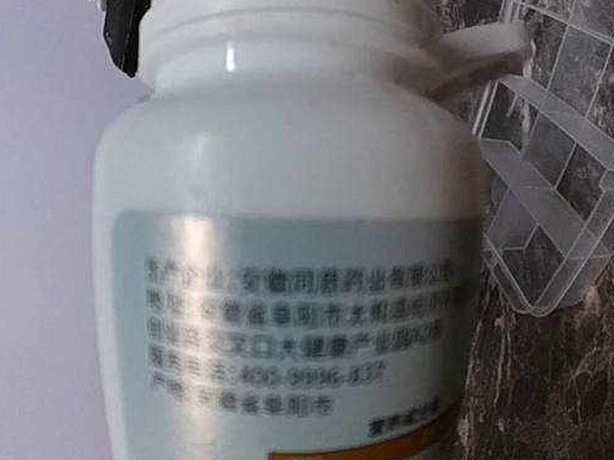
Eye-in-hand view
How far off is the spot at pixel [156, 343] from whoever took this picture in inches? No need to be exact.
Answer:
In camera coordinates, the spot at pixel [156, 343] has a depth of 2 inches.
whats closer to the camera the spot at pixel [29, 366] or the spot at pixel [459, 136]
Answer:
Between the spot at pixel [29, 366] and the spot at pixel [459, 136], the lens is nearest to the spot at pixel [459, 136].
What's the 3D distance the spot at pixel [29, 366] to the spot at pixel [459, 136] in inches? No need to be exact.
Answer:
The Euclidean distance from the spot at pixel [29, 366] to the spot at pixel [459, 136] measures 22 inches.
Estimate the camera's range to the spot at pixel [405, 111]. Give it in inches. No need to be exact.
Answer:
The spot at pixel [405, 111] sits 2 inches from the camera.
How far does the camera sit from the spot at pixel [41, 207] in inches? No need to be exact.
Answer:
The spot at pixel [41, 207] lies at roughly 16 inches from the camera.
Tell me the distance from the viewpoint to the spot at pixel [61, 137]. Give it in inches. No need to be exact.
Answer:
From the look of it, the spot at pixel [61, 137] is 16 inches from the camera.
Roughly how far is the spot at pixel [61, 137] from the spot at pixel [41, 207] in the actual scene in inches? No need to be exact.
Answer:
As the crow flies, the spot at pixel [61, 137] to the spot at pixel [41, 207] is 3 inches.
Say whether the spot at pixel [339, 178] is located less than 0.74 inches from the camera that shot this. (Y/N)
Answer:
N
